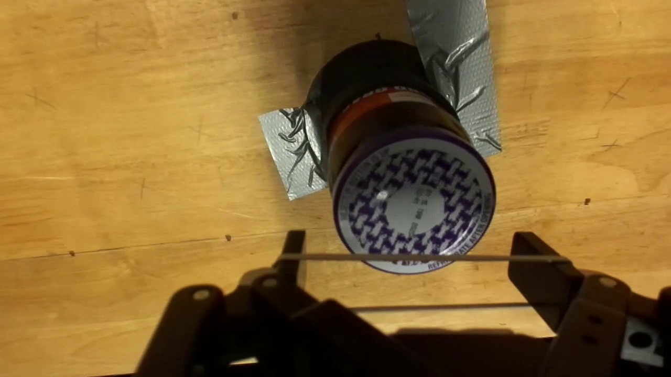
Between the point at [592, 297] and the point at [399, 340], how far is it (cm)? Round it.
That's roughly 6 cm.

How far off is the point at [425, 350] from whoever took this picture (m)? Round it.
Estimated at 0.09 m.

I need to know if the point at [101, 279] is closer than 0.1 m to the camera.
Nope

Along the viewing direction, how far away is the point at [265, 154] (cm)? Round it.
28 cm or so.

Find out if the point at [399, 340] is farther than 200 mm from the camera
Nope

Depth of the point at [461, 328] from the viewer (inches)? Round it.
That's 14 in.

